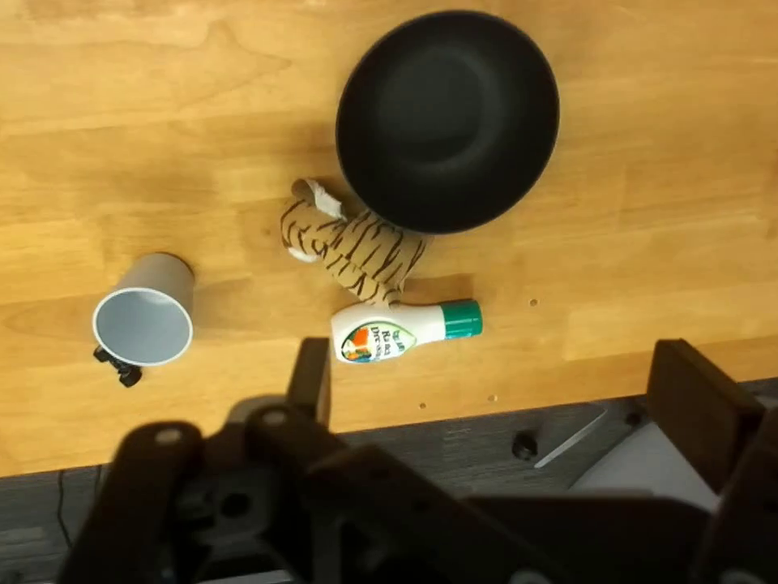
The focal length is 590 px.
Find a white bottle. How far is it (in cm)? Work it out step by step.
Location: (376, 331)
Edge pixels: (332, 334), (481, 328)
Span in pixels = sqrt((481 - 332)^2 + (334 - 328)^2) = 149 px
Real span ≈ 14.5 cm
Depth = focal length * real span / span in pixels = 590 * 14.5 / 149 = 57.4 cm
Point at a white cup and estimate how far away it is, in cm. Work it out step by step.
Location: (142, 315)
Edge pixels: (142, 366), (143, 256)
Span in pixels = sqrt((143 - 142)^2 + (366 - 256)^2) = 110 px
Real span ≈ 9.6 cm
Depth = focal length * real span / span in pixels = 590 * 9.6 / 110 = 51.5 cm
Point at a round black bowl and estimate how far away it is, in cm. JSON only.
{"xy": [448, 106], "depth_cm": 50.0}
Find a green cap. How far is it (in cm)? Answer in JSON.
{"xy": [462, 315], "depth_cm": 57.8}
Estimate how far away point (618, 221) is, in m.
0.582
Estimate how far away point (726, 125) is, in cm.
54.2
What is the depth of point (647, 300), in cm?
63.7
